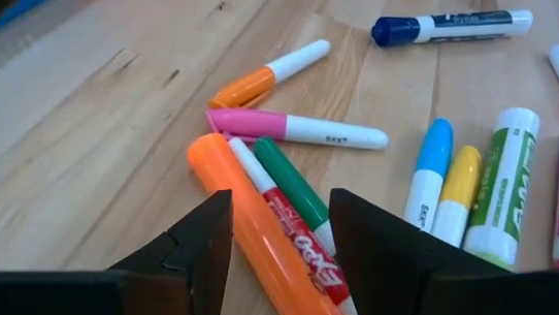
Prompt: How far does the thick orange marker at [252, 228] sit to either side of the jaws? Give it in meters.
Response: Left by 0.011 meters

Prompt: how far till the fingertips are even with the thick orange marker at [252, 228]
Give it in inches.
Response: 0.2 inches

